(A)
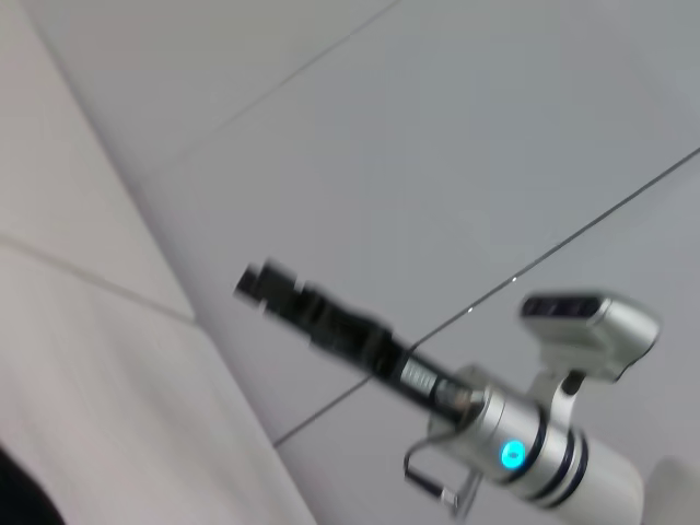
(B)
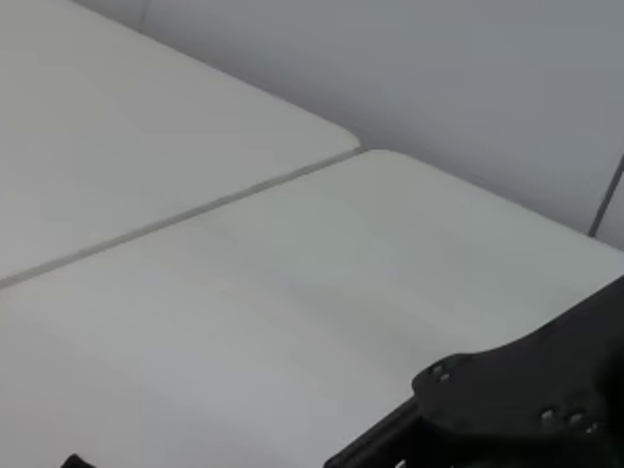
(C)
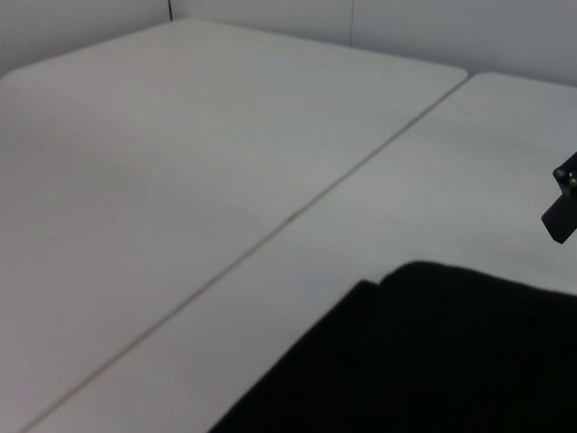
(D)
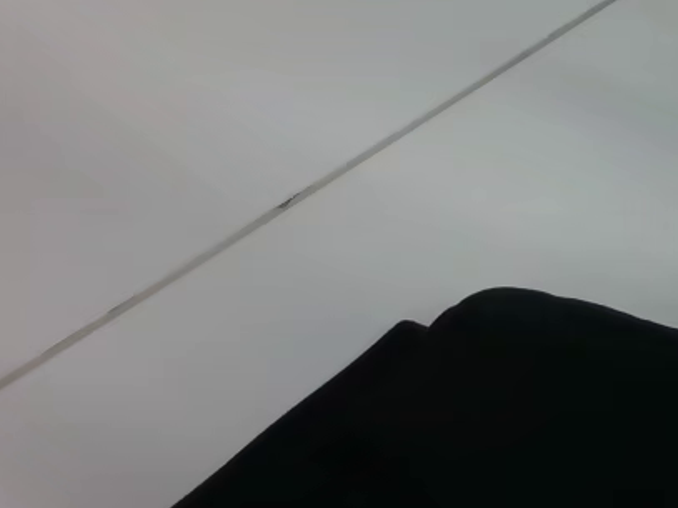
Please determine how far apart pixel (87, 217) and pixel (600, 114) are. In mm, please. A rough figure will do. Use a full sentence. In the real scene, pixel (87, 217) and pixel (600, 114) are separated by 307 millimeters, point to point.
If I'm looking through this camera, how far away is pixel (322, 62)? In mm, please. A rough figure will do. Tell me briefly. Pixel (322, 62) sits 641 millimeters from the camera.
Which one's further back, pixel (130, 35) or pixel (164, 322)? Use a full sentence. Between pixel (130, 35) and pixel (164, 322), the one lying at greater depth is pixel (130, 35).
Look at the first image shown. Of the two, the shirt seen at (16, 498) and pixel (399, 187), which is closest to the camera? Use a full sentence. The shirt seen at (16, 498) and pixel (399, 187) differ in depth, and the closer of them is the shirt seen at (16, 498).
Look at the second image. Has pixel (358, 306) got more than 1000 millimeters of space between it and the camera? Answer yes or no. no
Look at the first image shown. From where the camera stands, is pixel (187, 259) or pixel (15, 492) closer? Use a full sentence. Comparing how far pixel (187, 259) and pixel (15, 492) are from the camera, the nearer is pixel (15, 492).
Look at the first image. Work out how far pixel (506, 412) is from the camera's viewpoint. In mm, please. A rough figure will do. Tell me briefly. Pixel (506, 412) is at a depth of 434 millimeters.
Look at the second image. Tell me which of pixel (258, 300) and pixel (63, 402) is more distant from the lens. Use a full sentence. Seen from the camera, of pixel (258, 300) and pixel (63, 402) the further one is pixel (258, 300).
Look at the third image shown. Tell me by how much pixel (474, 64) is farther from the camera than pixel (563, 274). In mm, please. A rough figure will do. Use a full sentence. Seen from the camera, pixel (474, 64) lies further off than pixel (563, 274) by about 411 millimeters.
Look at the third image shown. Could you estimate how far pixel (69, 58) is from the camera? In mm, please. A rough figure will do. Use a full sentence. Relative to the camera, pixel (69, 58) sits at a depth of 896 millimeters.
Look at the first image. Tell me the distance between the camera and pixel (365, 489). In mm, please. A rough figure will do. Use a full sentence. The estimated depth of pixel (365, 489) from the camera is 762 millimeters.
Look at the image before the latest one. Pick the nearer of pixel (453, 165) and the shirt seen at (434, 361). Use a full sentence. Of the two, pixel (453, 165) and the shirt seen at (434, 361), the one nearest the camera is the shirt seen at (434, 361).
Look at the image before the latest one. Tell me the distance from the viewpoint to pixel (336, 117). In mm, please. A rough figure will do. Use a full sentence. Seen from the camera, pixel (336, 117) lies at a depth of 697 millimeters.
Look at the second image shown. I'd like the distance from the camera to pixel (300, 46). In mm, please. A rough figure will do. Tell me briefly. In camera coordinates, pixel (300, 46) has a depth of 947 millimeters.
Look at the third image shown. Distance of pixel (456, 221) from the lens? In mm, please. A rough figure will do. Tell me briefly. The distance between the lens and pixel (456, 221) is 501 millimeters.
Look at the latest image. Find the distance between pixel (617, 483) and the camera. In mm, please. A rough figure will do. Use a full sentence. The estimated depth of pixel (617, 483) from the camera is 344 millimeters.
